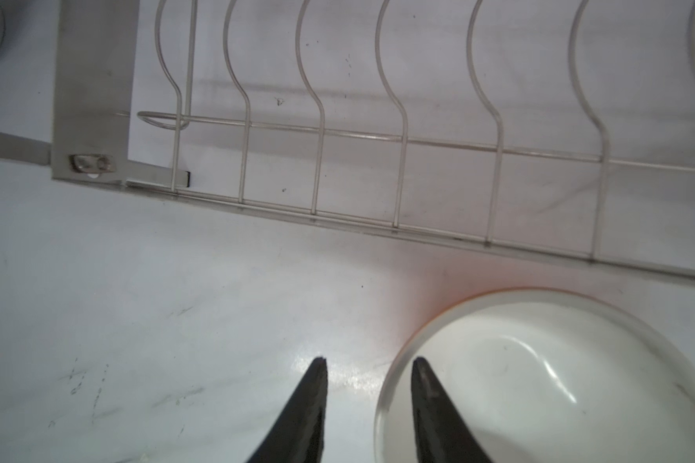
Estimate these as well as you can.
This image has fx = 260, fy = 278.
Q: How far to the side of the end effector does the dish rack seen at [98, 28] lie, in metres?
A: Left by 0.127 metres
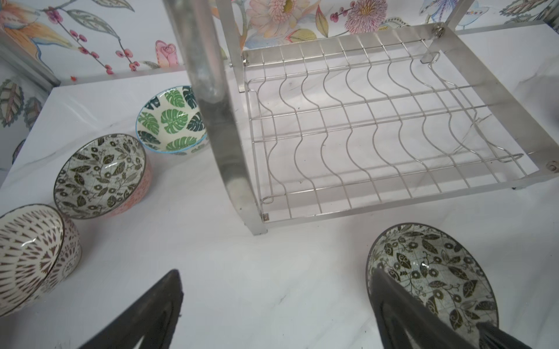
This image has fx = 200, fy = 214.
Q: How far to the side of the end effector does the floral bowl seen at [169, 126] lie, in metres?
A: Left by 0.184 metres
